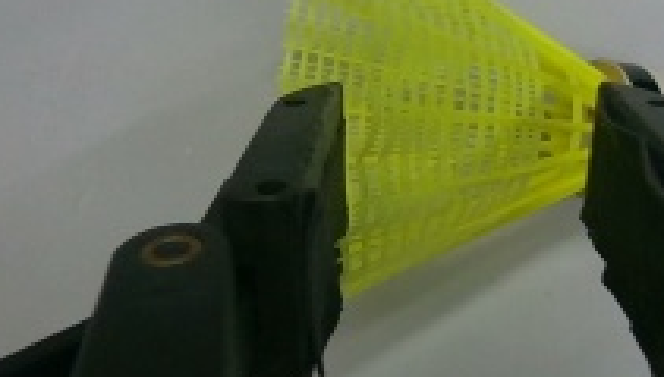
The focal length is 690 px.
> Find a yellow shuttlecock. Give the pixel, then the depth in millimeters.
448,133, 117 mm
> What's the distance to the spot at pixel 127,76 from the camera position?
From the lens, the spot at pixel 127,76 is about 147 mm away.
